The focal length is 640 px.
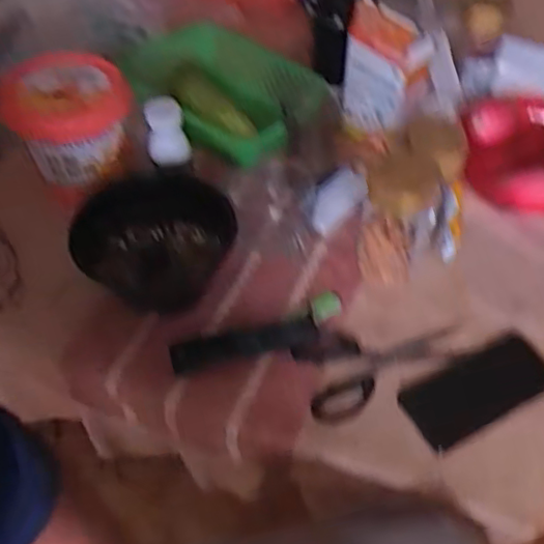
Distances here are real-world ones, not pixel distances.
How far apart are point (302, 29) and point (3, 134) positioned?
48.7cm

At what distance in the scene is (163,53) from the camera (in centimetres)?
92.9

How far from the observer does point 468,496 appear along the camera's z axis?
56.8 centimetres

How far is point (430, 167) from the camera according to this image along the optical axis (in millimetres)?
629

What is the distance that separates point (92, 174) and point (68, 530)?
1.618 ft

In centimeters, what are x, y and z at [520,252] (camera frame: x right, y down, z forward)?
(29.9, -2.4, 74.5)

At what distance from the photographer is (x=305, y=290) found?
734 mm

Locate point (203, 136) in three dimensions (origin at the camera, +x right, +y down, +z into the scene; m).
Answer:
(-0.083, -0.167, 0.812)

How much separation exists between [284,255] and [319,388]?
0.582 ft

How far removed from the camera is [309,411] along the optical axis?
0.616 metres

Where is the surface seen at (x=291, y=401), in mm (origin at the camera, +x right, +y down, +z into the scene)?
(20, 127, 621)

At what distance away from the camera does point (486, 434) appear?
23.57 inches

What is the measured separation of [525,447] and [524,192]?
1.073 ft

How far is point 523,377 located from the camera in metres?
0.630

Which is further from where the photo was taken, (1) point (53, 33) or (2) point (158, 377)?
(1) point (53, 33)

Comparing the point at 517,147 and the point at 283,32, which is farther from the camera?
the point at 283,32

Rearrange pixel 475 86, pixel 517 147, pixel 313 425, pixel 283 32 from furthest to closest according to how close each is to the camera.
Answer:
pixel 283 32 > pixel 475 86 > pixel 517 147 > pixel 313 425

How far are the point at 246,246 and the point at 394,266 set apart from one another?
172mm

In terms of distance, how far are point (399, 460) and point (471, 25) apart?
62.5 cm

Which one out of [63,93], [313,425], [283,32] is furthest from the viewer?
[283,32]

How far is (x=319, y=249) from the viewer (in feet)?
2.467

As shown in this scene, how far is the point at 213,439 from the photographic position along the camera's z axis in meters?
0.662

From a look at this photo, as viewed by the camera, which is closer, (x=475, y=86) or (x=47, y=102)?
(x=47, y=102)
